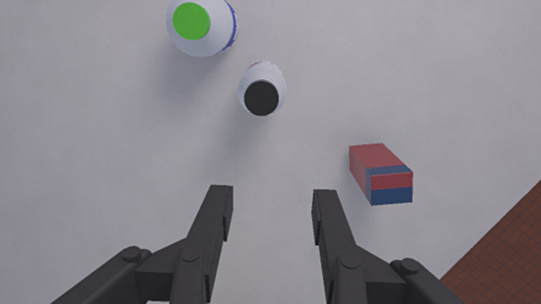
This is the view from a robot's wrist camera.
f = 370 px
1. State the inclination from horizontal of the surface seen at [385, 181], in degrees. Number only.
0
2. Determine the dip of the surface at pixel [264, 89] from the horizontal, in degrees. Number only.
0
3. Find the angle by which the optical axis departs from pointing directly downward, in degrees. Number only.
17
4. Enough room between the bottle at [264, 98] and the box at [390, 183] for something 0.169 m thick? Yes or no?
No.
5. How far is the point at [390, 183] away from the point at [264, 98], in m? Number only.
0.159
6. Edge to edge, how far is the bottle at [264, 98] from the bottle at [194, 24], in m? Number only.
0.031
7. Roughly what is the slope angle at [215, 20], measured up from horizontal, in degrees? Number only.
55
